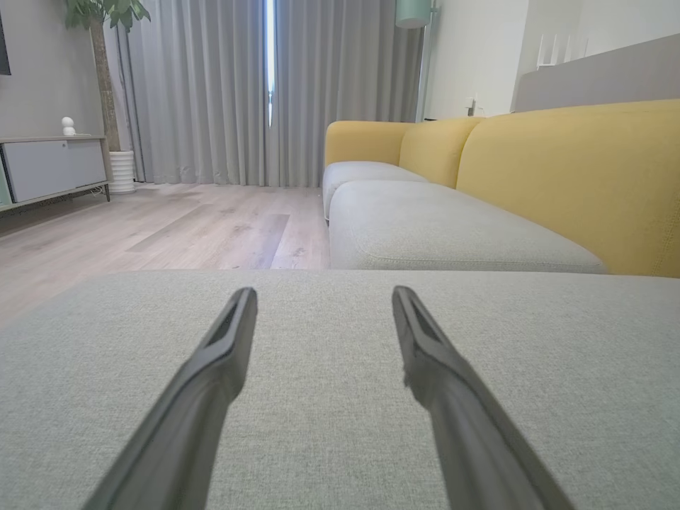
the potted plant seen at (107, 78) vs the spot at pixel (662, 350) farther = the potted plant seen at (107, 78)
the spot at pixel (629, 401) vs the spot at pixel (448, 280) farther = the spot at pixel (448, 280)
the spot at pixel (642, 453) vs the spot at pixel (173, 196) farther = the spot at pixel (173, 196)
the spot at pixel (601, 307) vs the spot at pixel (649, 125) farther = the spot at pixel (649, 125)
